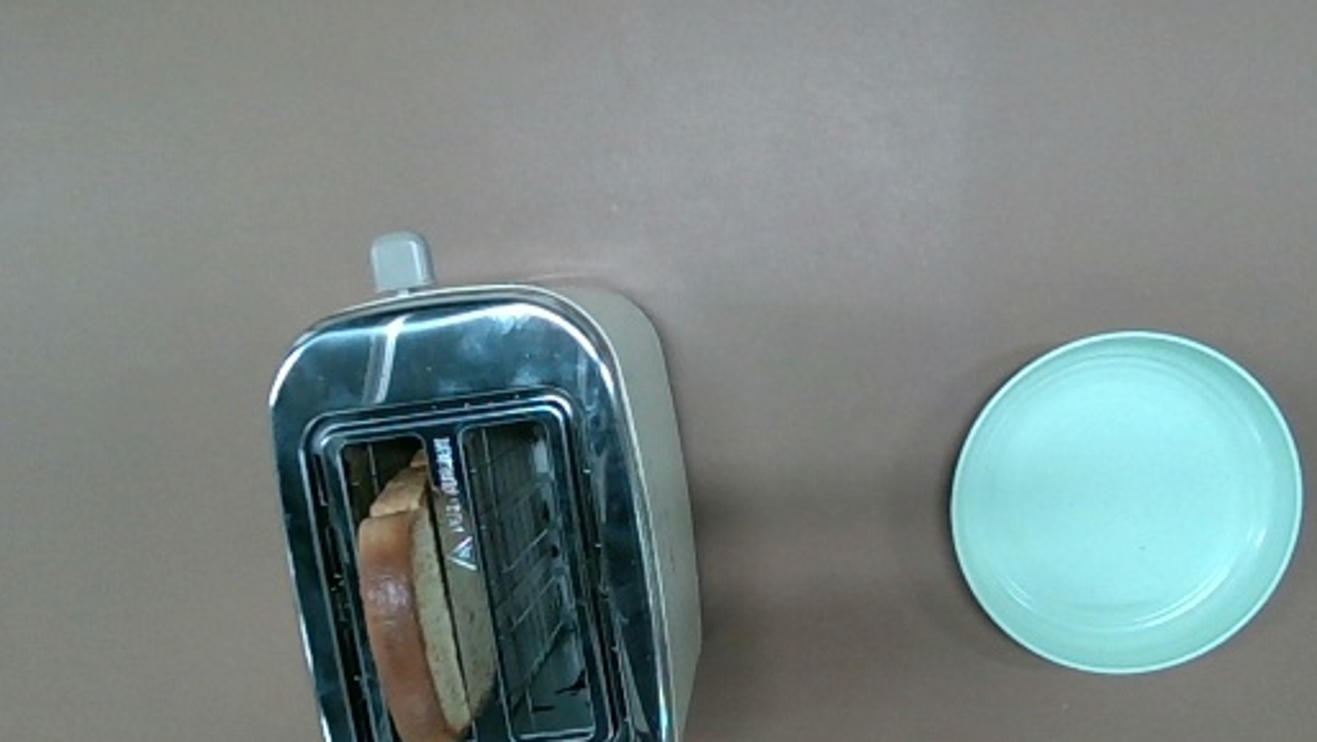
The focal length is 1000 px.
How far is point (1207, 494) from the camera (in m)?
0.576
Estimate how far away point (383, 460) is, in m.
0.426
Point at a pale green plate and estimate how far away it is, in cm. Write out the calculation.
Pixel: (1125, 499)
Opposite edges: (1000, 628), (1251, 377)
Size in pixels = √((1251 - 1000)² + (628 - 377)²) = 355 px
Actual size ≈ 20.1 cm
Depth = focal length × actual size / size in pixels = 1000 × 20.1 / 355 = 56.6 cm
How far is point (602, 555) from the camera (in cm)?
41.4
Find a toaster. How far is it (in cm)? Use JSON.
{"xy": [486, 558], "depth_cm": 42.5}
